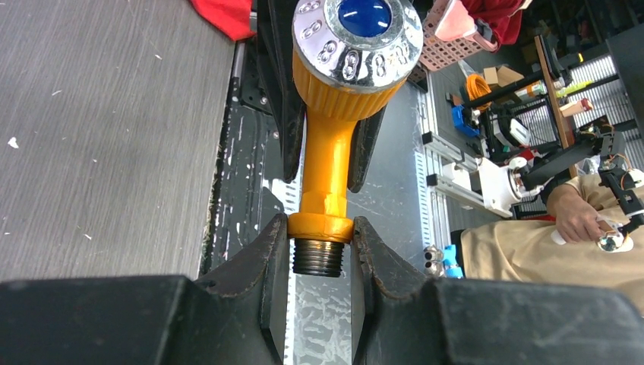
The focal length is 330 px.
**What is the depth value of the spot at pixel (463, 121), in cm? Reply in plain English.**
Somewhere near 306.7 centimetres.

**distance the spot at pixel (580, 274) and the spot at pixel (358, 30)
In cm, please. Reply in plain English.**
~98.0 centimetres

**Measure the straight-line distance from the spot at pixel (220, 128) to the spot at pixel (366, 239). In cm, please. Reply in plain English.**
About 38.0 centimetres apart.

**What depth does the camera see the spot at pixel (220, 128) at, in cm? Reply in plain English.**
Approximately 44.7 centimetres.

